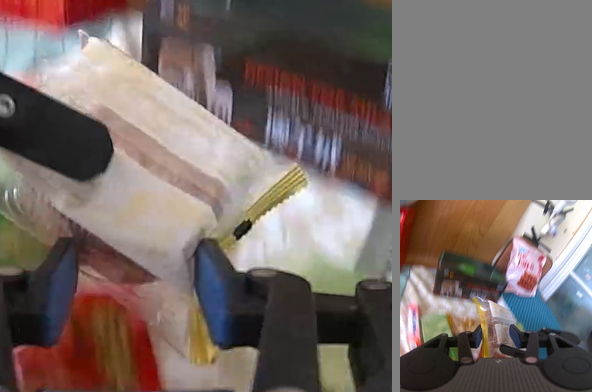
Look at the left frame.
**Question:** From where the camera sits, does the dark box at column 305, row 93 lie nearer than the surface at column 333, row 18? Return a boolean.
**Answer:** true

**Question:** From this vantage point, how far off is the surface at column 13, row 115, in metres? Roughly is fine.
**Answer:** around 0.11 metres

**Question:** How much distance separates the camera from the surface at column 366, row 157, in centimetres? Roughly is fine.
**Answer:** around 28 centimetres

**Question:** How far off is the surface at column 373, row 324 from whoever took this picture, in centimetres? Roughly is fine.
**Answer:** around 8 centimetres

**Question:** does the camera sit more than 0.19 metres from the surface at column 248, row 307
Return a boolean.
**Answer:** false

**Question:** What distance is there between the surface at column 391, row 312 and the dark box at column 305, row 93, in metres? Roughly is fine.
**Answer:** around 0.21 metres

